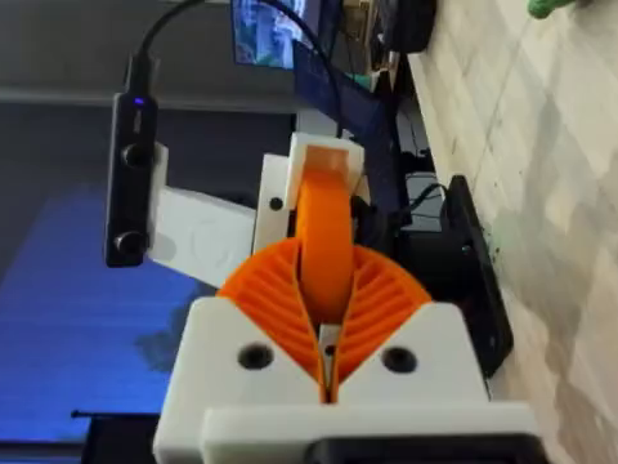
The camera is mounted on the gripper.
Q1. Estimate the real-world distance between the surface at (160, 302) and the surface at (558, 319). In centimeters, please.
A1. Around 247.8 centimeters.

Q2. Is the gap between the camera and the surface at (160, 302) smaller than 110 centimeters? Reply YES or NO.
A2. NO.

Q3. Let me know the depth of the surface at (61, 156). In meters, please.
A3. Around 3.025 meters.

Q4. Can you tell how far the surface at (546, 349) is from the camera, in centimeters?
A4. Around 32.0 centimeters.

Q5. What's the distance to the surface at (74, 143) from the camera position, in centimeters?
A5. Around 307.7 centimeters.

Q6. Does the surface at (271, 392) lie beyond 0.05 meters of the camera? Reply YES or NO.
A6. YES.

